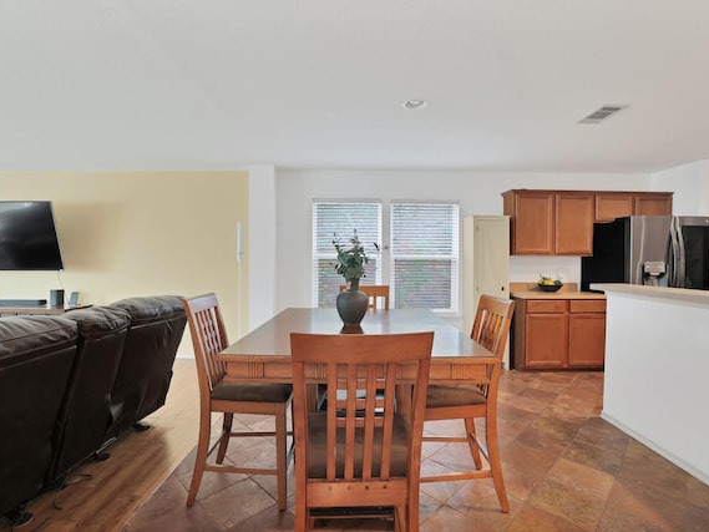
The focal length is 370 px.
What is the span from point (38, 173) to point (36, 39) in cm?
356

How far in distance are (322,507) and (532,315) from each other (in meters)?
3.50

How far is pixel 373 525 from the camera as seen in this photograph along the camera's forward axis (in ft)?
5.63

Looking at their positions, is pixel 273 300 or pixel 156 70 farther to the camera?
pixel 273 300

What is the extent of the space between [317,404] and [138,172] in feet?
13.0

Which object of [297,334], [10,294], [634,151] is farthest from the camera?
[10,294]

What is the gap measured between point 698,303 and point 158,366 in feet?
11.2

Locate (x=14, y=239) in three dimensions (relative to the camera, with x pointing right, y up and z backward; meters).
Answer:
(-3.95, 0.30, -4.33)

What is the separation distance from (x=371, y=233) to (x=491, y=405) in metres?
3.10

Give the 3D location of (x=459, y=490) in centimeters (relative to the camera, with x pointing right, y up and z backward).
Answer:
(56, -120, -200)

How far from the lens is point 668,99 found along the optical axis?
2.53 m

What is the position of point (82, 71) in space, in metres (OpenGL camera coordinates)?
(-1.62, 1.16, -2.22)

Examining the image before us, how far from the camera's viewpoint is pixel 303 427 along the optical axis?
126 centimetres

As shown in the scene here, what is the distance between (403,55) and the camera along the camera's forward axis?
202 cm

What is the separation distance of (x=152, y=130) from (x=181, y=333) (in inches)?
71.4

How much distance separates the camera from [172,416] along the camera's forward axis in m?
2.96

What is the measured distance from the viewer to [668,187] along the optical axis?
4573mm

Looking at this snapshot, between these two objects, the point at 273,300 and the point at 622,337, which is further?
the point at 273,300

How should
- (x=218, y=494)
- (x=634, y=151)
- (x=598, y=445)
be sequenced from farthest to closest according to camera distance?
(x=634, y=151)
(x=598, y=445)
(x=218, y=494)

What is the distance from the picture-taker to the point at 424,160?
4150 millimetres

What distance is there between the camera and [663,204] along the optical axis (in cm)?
442

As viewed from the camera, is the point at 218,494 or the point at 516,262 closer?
the point at 218,494

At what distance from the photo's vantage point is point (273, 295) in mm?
4420
